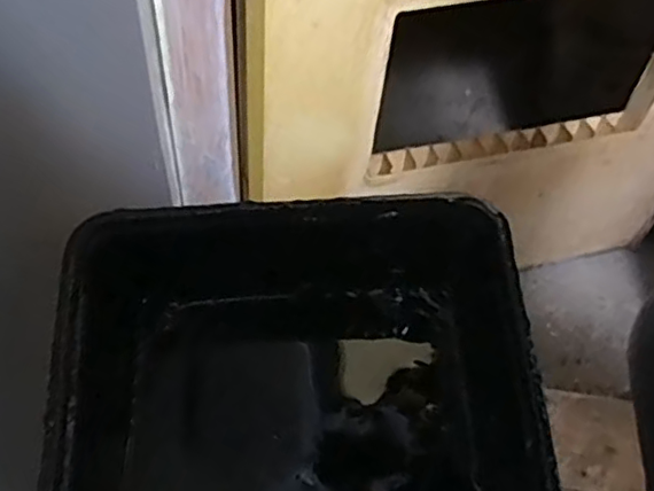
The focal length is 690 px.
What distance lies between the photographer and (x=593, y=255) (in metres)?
1.101

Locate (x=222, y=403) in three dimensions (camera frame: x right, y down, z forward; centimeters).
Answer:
(-5.4, 8.1, 34.7)

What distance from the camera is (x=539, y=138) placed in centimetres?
86.1

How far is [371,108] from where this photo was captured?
27.81 inches

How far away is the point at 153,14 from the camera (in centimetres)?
54.3

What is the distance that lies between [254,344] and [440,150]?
0.510 meters

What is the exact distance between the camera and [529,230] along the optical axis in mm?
987

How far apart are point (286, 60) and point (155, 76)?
116mm

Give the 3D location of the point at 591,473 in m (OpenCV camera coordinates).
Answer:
(0.333, 0.288, 0.848)

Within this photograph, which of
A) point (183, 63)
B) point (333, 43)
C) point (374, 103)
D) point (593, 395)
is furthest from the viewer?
point (593, 395)

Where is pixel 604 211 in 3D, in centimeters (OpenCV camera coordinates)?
(39.5, -4.4, 100.9)

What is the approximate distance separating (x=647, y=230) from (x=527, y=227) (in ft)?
0.819

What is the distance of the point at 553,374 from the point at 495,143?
0.346 m

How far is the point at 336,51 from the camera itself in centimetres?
64.1

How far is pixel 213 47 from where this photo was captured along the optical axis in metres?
0.563

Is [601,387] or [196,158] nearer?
[196,158]

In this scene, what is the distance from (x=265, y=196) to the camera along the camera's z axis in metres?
0.726

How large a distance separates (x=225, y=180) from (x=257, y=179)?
5.0 centimetres

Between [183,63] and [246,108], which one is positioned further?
[246,108]

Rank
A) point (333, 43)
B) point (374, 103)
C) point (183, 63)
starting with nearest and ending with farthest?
point (183, 63) → point (333, 43) → point (374, 103)

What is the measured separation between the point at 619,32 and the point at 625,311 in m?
0.472

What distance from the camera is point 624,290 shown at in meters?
1.070

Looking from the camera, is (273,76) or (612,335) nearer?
(273,76)
